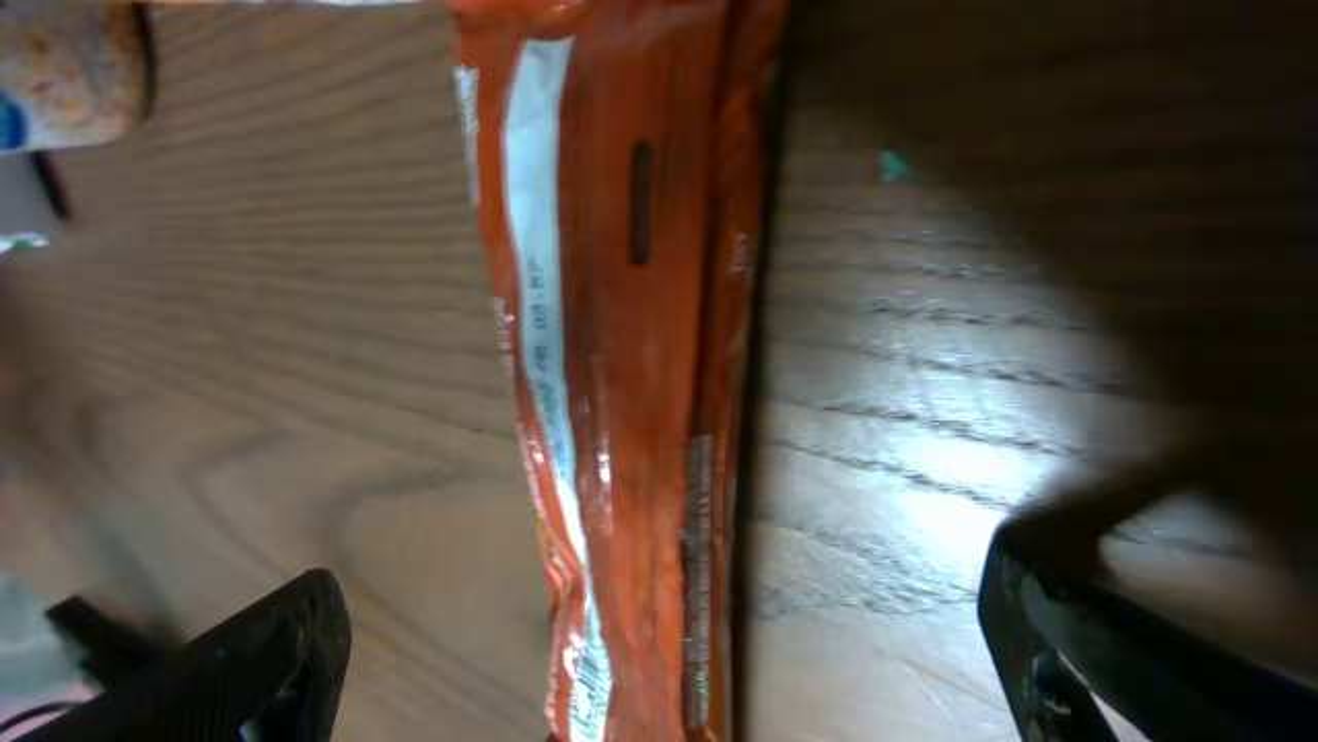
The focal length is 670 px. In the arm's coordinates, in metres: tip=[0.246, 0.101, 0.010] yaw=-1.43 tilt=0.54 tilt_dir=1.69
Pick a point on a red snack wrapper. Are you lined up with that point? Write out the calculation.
Red snack wrapper: at (610, 85)
Going straight down, the gripper lands at: (684, 574)
Gap right in the image ≈ -0.010 m
Gap up in the image ≈ 0.069 m
Image right, in the arm's axes = (cos(yaw), sin(yaw)) = (cos(-1.43), sin(-1.43)) = (0.140, -0.990)
Image up, in the arm's axes = (-sin(yaw), cos(yaw)) = (0.990, 0.140)
Move = gap right * image right + gap up * image up = -0.010 * (0.140, -0.990) + 0.069 * (0.990, 0.140) = (0.067, 0.020) m
Goal = tip + move = (0.246, 0.101) + (0.067, 0.020) = (0.313, 0.121) m
Length of the move = sqrt(0.067^2 + 0.020^2) = 0.070 m
Lined up (within 0.02 m)? 0.070 >= 0.02, so no
